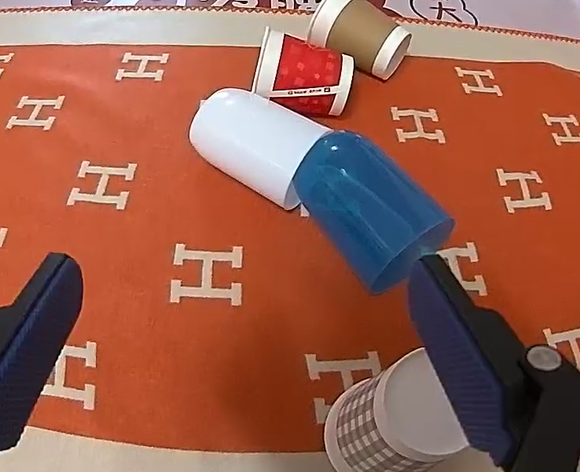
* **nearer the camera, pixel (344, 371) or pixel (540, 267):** pixel (344, 371)
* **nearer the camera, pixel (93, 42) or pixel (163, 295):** pixel (163, 295)
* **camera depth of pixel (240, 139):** 33.5 cm
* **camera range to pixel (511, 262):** 35.3 cm
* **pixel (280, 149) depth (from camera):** 32.5 cm
